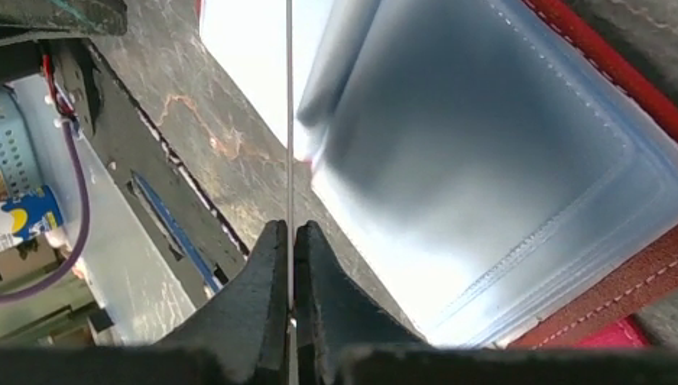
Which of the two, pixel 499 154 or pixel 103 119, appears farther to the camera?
pixel 103 119

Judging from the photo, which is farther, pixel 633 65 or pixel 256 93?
pixel 256 93

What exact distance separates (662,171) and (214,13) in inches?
5.62

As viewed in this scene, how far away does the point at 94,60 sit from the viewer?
1.285ft

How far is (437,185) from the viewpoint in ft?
0.482

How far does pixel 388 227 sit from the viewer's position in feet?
0.556

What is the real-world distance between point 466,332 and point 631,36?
8.4cm

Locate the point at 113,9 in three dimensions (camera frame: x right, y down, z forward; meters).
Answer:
(-0.068, -0.055, 0.181)

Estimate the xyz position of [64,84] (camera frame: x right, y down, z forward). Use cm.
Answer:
(-20.3, -8.0, 44.6)

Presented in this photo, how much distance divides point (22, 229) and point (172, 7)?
0.644 meters

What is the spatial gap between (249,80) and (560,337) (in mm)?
117

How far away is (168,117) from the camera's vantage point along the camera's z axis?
314mm

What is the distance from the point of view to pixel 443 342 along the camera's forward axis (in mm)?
169

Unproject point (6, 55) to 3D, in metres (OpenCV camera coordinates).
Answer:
(-0.237, -0.097, 0.424)

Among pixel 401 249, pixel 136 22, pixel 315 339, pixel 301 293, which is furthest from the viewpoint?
pixel 136 22

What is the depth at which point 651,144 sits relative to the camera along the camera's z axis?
0.328ft

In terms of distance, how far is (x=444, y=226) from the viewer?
0.492 ft

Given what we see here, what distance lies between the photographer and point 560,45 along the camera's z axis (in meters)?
0.108

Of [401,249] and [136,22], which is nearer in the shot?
[401,249]

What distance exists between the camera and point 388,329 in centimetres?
8.6

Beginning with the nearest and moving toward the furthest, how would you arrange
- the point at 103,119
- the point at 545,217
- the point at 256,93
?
the point at 545,217 < the point at 256,93 < the point at 103,119

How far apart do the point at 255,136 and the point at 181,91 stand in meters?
0.066

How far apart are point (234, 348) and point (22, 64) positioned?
1.427ft
